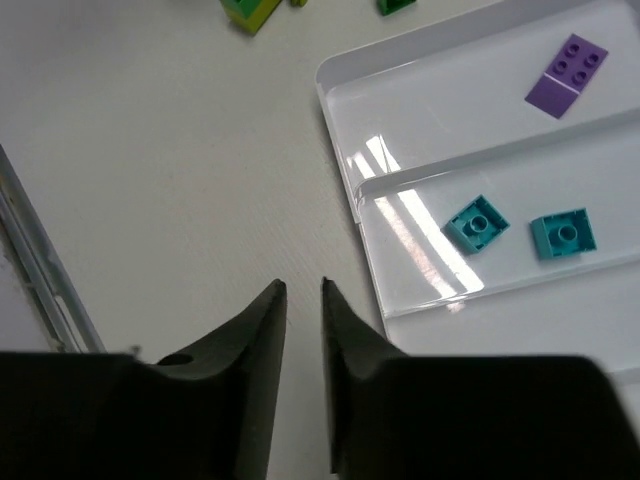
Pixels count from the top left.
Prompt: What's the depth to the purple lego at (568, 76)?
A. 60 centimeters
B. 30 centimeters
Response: B. 30 centimeters

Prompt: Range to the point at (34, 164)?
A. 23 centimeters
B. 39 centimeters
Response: B. 39 centimeters

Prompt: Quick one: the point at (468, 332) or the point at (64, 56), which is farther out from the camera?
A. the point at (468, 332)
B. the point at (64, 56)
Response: B. the point at (64, 56)

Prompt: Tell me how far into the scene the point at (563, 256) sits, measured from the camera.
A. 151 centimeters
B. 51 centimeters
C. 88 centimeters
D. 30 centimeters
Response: D. 30 centimeters

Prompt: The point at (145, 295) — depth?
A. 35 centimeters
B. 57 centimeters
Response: A. 35 centimeters

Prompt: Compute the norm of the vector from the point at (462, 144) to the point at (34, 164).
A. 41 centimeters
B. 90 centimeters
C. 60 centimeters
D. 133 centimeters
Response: A. 41 centimeters

